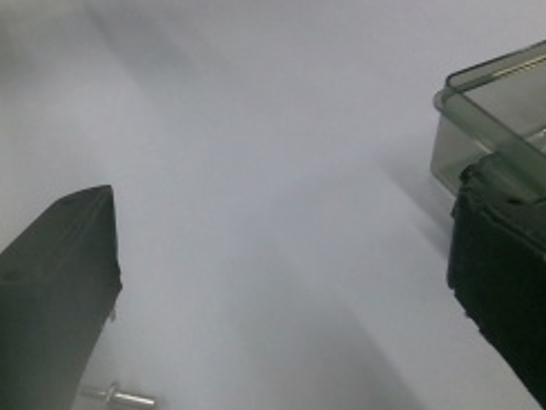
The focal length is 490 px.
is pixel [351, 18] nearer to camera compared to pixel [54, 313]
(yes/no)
No.

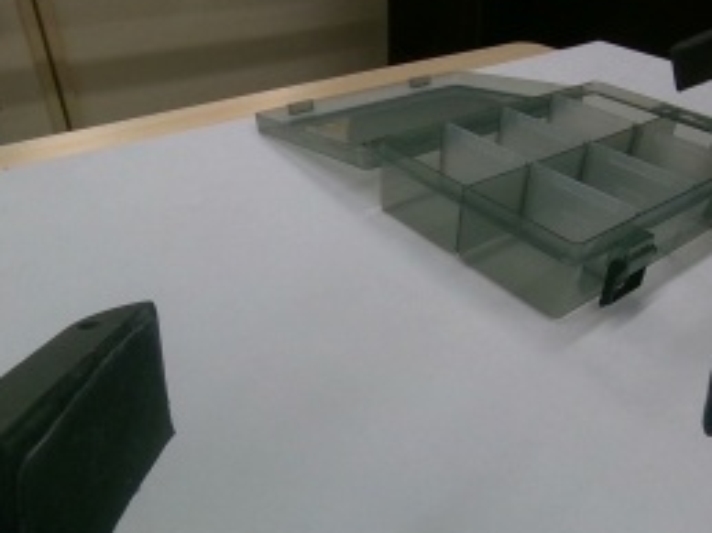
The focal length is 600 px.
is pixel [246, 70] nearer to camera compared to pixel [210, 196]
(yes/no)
No.

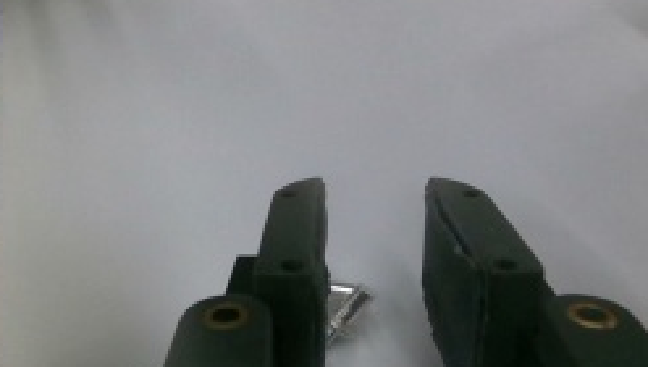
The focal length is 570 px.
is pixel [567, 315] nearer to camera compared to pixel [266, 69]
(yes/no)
Yes.

